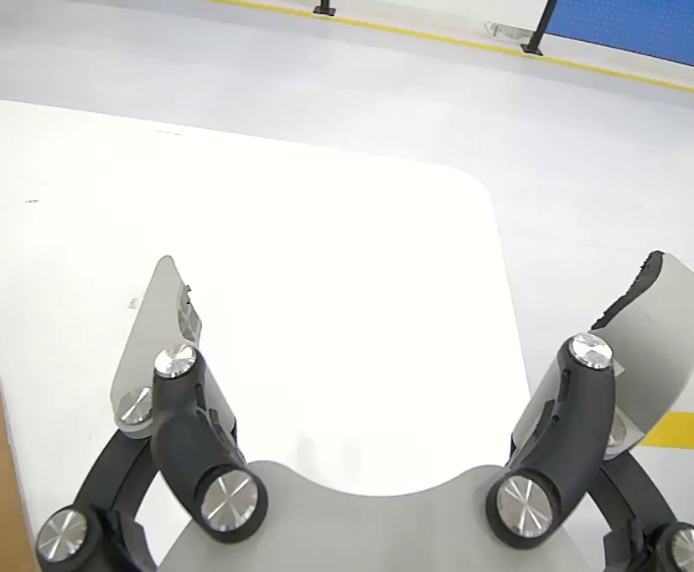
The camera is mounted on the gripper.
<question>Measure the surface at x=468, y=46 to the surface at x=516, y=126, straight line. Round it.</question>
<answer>Best guess: 3 ft.</answer>
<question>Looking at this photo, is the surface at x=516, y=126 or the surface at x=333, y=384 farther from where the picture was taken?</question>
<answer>The more distant is the surface at x=516, y=126.</answer>
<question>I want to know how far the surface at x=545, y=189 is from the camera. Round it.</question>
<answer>Close to 5 ft.</answer>
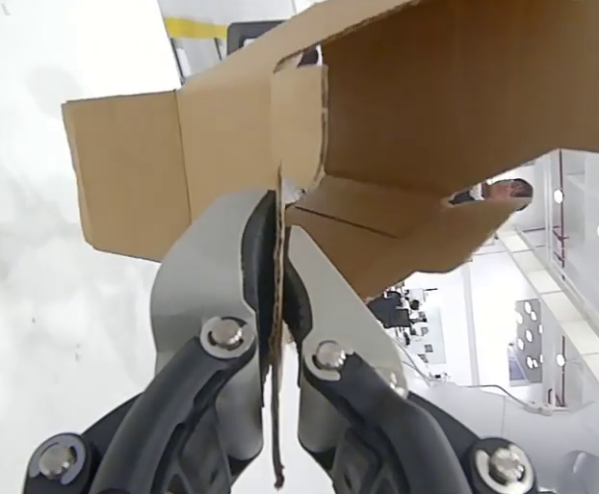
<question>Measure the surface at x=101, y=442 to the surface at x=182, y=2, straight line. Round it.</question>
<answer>Best guess: 9 ft.</answer>
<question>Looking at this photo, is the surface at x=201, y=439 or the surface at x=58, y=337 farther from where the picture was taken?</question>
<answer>The more distant is the surface at x=58, y=337.</answer>
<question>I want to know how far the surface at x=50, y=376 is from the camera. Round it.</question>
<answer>Close to 1 ft.</answer>
